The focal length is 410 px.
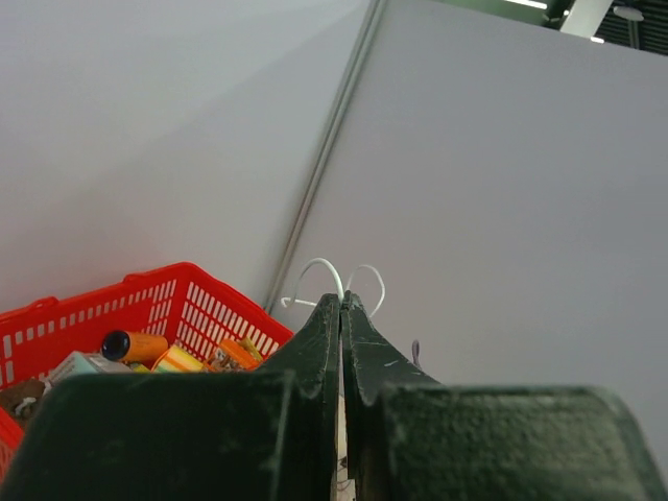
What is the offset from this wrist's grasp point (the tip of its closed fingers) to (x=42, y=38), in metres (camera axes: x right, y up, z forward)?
(-0.402, 0.307, 0.396)

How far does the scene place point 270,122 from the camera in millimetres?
910

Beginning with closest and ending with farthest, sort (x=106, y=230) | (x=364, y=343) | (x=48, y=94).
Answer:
1. (x=364, y=343)
2. (x=48, y=94)
3. (x=106, y=230)

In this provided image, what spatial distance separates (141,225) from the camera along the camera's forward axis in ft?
2.649

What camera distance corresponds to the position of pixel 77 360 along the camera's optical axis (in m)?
0.683

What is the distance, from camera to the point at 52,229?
26.90 inches

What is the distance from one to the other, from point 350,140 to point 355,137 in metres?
0.018

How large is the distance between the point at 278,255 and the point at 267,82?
19.80 inches

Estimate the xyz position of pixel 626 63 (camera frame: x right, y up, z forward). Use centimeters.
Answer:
(49.3, 32.2, 69.1)

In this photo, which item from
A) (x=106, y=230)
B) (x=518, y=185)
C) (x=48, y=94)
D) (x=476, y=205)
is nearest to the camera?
(x=48, y=94)

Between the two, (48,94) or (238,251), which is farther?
(238,251)

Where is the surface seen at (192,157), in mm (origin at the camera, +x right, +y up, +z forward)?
(-293, 188, 810)

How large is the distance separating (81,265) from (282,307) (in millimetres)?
604

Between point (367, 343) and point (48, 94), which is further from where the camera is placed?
point (48, 94)

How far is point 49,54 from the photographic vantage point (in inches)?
22.02

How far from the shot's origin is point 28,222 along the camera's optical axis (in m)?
0.651

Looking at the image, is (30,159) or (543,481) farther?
(30,159)

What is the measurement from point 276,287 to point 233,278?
0.587 ft

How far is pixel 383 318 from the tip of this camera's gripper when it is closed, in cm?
91.0

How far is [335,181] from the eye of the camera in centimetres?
108.1

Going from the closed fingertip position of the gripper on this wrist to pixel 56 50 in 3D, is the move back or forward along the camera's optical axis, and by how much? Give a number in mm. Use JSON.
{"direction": "forward", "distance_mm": 414}

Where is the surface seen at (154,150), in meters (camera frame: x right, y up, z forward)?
(-0.339, 0.185, 0.746)

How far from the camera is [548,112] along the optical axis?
76.5 centimetres

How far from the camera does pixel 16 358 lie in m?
0.623

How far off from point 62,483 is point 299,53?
0.948m

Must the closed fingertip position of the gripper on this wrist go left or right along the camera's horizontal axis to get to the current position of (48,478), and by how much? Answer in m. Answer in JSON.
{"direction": "left", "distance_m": 0.022}

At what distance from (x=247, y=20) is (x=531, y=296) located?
76.2 centimetres
